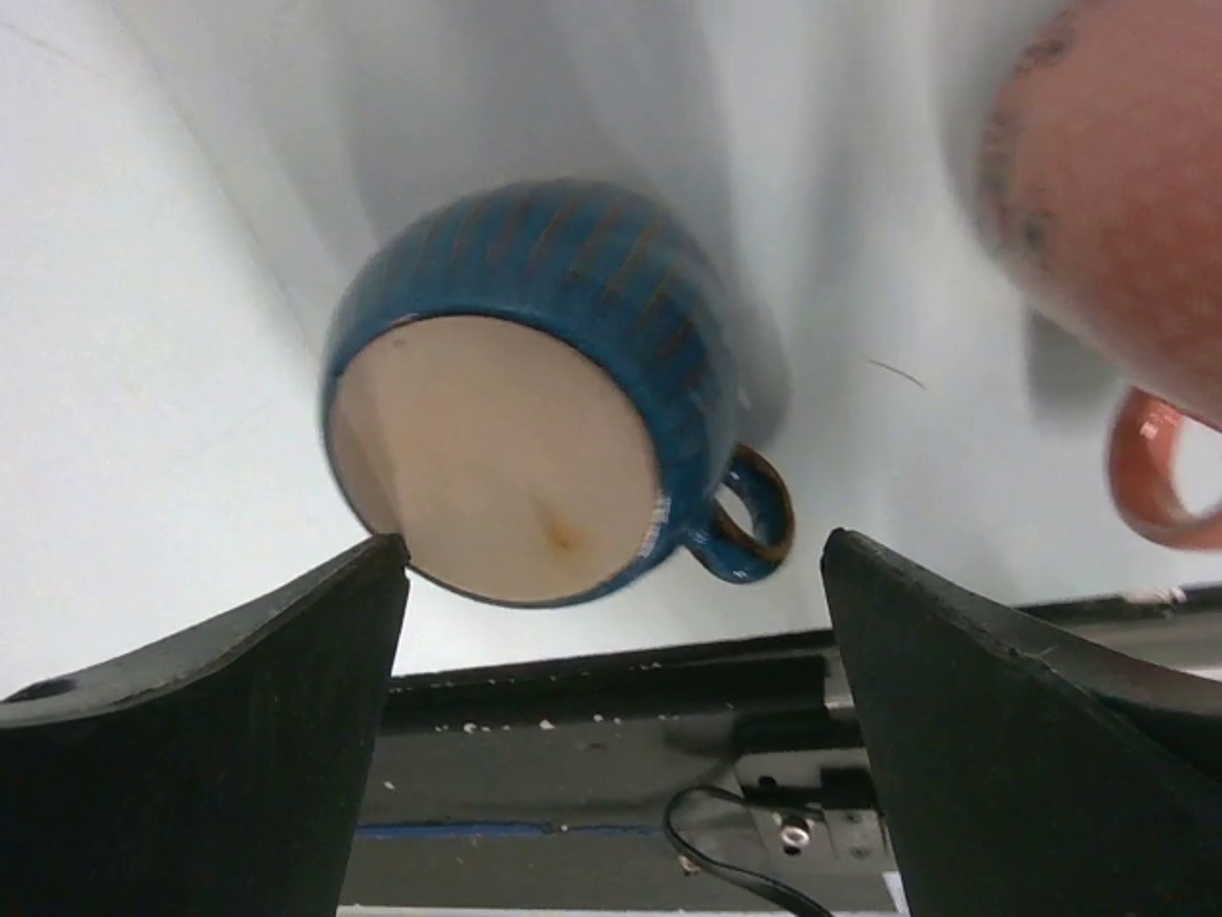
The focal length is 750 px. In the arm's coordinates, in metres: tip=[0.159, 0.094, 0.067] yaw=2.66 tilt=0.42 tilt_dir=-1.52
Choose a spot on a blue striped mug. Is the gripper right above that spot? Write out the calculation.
Blue striped mug: pixel (531, 390)
Where the gripper would land: (613, 547)
Gap right in the image ≈ -0.011 m
Gap up in the image ≈ 0.038 m
Image right, in the arm's axes = (cos(yaw), sin(yaw)) = (cos(2.66), sin(2.66)) = (-0.886, 0.463)
Image up, in the arm's axes = (-sin(yaw), cos(yaw)) = (-0.463, -0.886)
Move = gap right × image right + gap up × image up = -0.011 × (-0.886, 0.463) + 0.038 × (-0.463, -0.886) = (-0.008, -0.039) m
New position = tip + move = (0.159, 0.094) + (-0.008, -0.039) = (0.151, 0.055) m
Length of the move = √((-0.008)² + (-0.039)²) = 0.040 m
Lined up (within 0.02 m)? 0.040 ≥ 0.02, so no
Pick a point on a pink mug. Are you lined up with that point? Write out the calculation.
Pink mug: pixel (1100, 151)
Where the gripper would land: (613, 547)
Gap right in the image ≈ 0.071 m
Gap up in the image ≈ 0.074 m
Image right, in the arm's axes = (cos(yaw), sin(yaw)) = (cos(2.66), sin(2.66)) = (-0.886, 0.463)
Image up, in the arm's axes = (-sin(yaw), cos(yaw)) = (-0.463, -0.886)
Move = gap right × image right + gap up × image up = 0.071 × (-0.886, 0.463) + 0.074 × (-0.463, -0.886) = (-0.097, -0.033) m
New position = tip + move = (0.159, 0.094) + (-0.097, -0.033) = (0.062, 0.061) m
Length of the move = √((-0.097)² + (-0.033)²) = 0.102 m
Lined up (within 0.02 m)? 0.102 ≥ 0.02, so no
